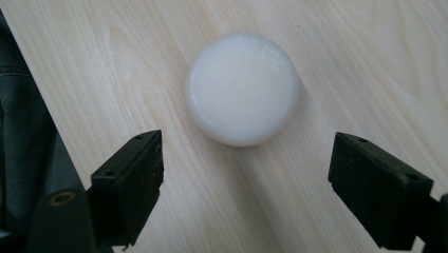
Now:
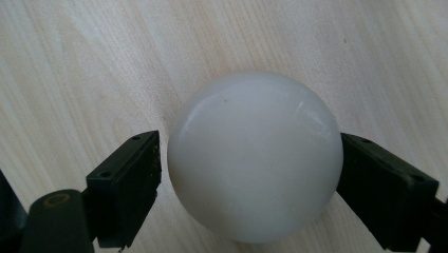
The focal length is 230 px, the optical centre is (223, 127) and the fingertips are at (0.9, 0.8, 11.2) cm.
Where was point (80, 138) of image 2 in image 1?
[119, 104]
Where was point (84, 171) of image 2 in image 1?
[124, 138]
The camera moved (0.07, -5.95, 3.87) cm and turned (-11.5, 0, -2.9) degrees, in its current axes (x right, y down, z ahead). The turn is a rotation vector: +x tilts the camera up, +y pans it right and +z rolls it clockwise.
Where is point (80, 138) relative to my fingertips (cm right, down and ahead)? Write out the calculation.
Same point in image 1: (119, 104)
Lens distortion: small
With the camera's turn undone = (119, 104) rotated by (11.5, 0, 2.9) degrees = (117, 50)
Disparity in y = 50 − 138 = -88 px
Pixels from centre = 50 − 127 = -77 px
Depth = (focal length × move down − pixels from centre × move ahead) ÷ disparity = (230 × (-5.95) − (-77) × 3.87) ÷ (-88) = (-1368.5 − (-297.99)) ÷ (-88) = -1070.51 ÷ (-88) = 12.2 cm
Right of the camera = (x − centre x) × depth ÷ focal length = (80 − 223) × 12.2 ÷ 230 = -7.6 cm
Down from the camera = (y − centre y) × depth ÷ focal length = (138 − 127) × 12.2 ÷ 230 = 0.6 cm
Offset = (right, down, depth) − fingertips = (-7.6, 0.6, 12.2) − (0.9, 0.8, 11.2) = (-8.5, -0.2, 1.0) cm
Between the fingers? no
